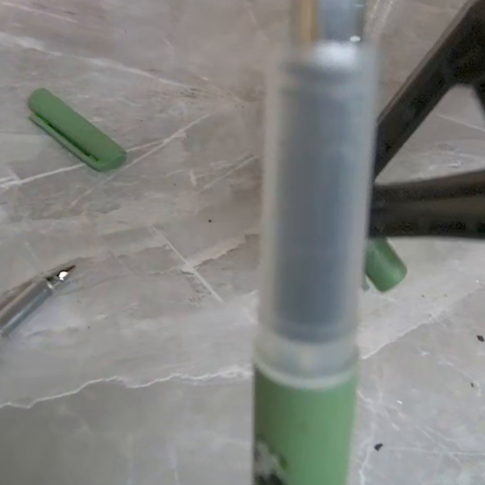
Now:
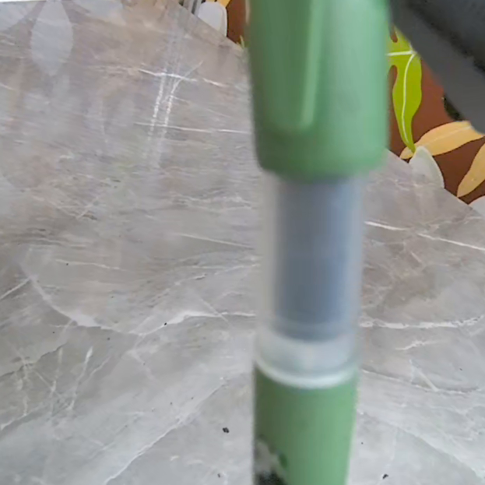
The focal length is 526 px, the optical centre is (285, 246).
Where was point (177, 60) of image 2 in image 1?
out of view
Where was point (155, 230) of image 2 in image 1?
hidden
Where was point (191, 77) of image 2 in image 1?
out of view
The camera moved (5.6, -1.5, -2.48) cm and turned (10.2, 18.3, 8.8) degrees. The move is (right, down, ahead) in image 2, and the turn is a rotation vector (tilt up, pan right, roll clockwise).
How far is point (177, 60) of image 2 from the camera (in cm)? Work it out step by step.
Match in image 1: out of view, so can't triangulate
Depth ≈ 62.9 cm
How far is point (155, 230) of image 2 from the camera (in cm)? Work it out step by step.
Match in image 1: hidden, so can't triangulate
Depth ≈ 40.3 cm
